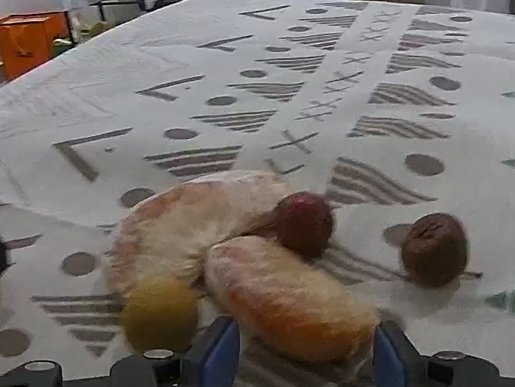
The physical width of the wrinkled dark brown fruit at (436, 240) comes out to 2.4 cm.
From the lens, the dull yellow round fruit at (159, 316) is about 16.7 cm away.
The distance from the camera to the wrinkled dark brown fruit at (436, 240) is 18.5 cm.
